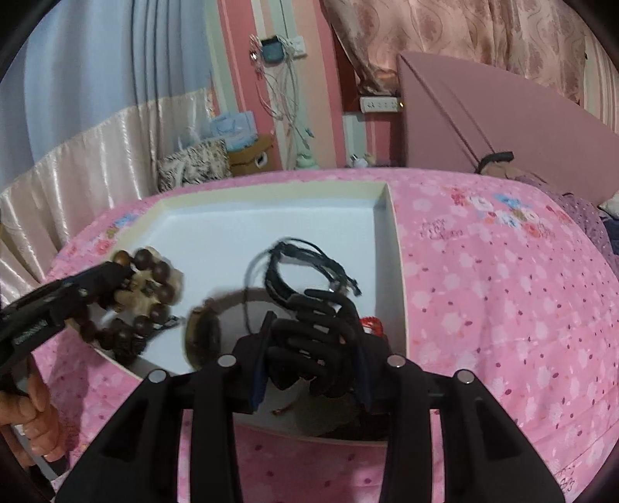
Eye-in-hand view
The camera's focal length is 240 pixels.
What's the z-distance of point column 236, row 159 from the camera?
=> about 29.1 inches
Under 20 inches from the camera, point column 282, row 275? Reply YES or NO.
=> YES
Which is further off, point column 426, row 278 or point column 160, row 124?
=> point column 160, row 124
